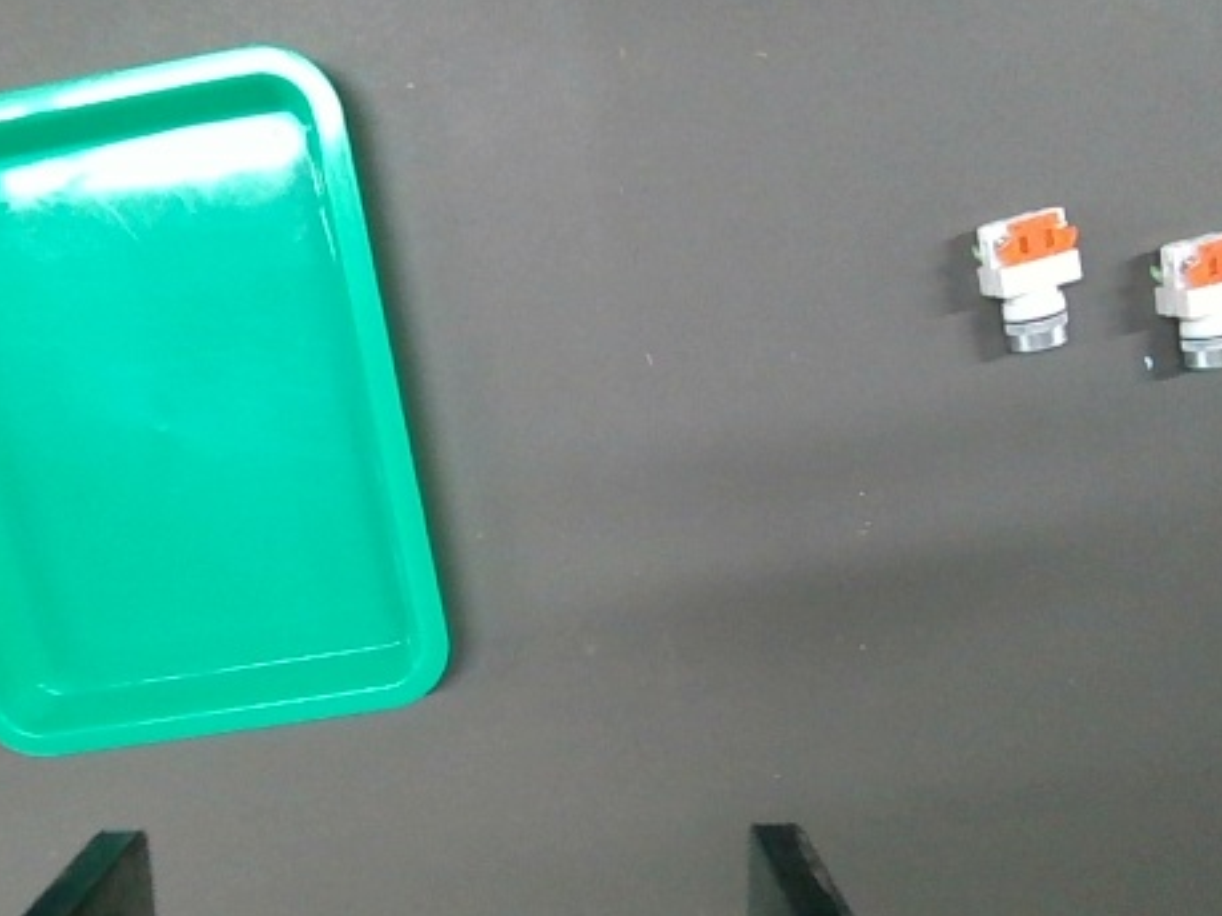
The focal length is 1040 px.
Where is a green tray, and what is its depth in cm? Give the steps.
Position in the image: (105, 280)
Endpoints: (60, 87), (190, 737)
Size in the image = sqrt((190 - 60)**2 + (737 - 87)**2) = 663 px
True size ~ 33.2 cm
Depth = focal length * true size / size in the image = 1040 * 33.2 / 663 = 52.1 cm
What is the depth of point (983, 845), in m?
0.592
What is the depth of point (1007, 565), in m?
0.547
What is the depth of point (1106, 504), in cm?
53.7
